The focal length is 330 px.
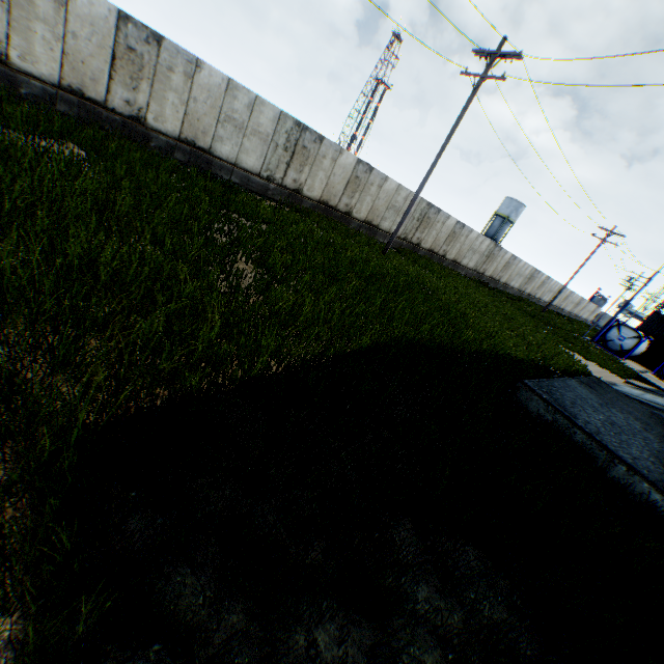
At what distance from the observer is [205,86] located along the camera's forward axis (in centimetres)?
1275

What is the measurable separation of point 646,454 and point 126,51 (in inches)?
742

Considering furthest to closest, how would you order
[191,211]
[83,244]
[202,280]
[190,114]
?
[190,114] → [191,211] → [202,280] → [83,244]

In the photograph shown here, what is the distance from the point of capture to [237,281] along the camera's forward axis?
239 inches

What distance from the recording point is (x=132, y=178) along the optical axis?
786 centimetres

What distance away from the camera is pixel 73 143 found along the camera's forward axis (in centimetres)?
939

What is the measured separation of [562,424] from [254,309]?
6.87 meters

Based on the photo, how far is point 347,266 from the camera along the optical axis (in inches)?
448

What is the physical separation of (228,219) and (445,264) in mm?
21787

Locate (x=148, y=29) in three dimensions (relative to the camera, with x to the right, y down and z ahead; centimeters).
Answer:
(-611, -1010, 1109)

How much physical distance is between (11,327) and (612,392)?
16076 mm

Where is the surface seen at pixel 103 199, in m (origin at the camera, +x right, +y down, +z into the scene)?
(-4.36, -2.52, 6.33)

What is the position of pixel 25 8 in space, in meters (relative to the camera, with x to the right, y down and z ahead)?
(-8.86, -9.34, 9.59)

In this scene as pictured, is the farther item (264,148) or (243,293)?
(264,148)

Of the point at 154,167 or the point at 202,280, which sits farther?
the point at 154,167

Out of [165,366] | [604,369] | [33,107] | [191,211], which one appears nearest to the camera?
[165,366]

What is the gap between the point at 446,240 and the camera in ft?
85.3

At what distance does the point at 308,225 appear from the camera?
1431 cm

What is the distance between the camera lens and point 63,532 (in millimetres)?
2000

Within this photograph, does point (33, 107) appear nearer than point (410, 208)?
Yes

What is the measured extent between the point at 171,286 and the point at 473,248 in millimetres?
28844

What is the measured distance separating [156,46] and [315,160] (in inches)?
297

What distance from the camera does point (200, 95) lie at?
42.1 ft
